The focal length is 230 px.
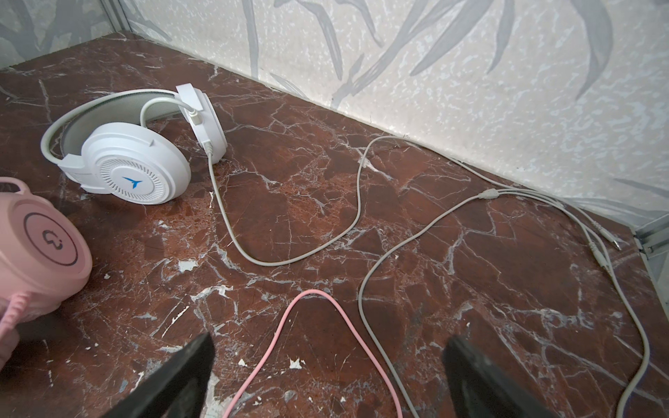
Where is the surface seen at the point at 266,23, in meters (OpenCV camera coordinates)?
(-0.118, -0.347, 0.466)

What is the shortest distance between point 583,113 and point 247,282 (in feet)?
1.735

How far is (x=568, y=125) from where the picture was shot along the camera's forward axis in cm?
37.1

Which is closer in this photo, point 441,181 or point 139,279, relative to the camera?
point 139,279

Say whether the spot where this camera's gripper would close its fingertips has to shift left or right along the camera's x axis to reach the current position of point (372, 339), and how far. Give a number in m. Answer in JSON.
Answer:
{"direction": "right", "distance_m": 0.049}

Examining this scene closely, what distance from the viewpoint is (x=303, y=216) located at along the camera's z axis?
1.067ft

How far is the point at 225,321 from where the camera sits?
0.791 feet

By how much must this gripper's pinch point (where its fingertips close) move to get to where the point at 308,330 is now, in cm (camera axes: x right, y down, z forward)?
(-1.7, 6.6, 15.1)

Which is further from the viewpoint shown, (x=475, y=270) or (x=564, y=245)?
(x=564, y=245)

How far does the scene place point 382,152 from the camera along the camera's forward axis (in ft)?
1.388

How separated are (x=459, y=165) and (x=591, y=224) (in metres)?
0.215

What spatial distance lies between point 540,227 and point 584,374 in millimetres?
187

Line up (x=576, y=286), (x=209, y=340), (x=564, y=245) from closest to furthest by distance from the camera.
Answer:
(x=209, y=340)
(x=576, y=286)
(x=564, y=245)

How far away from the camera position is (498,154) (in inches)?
17.38

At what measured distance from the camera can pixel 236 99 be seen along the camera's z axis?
0.464 metres

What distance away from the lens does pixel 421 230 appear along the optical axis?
0.329 m

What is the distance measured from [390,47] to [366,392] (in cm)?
46.7

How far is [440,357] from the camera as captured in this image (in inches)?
9.66

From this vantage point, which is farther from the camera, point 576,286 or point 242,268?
point 576,286

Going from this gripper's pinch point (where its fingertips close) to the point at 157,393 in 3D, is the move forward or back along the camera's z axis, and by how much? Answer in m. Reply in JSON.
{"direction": "back", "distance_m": 0.029}

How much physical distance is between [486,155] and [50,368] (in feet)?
2.104

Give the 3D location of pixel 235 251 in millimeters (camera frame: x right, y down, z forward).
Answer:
(-109, 46, 285)

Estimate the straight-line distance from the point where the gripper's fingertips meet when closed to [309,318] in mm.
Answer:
169

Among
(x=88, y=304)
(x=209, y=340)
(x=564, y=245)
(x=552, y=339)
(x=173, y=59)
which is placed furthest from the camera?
(x=173, y=59)

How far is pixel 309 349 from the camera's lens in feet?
0.773

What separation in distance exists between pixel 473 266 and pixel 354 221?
16.6 centimetres

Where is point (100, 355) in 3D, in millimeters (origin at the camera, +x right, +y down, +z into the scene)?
(-204, 123, 214)
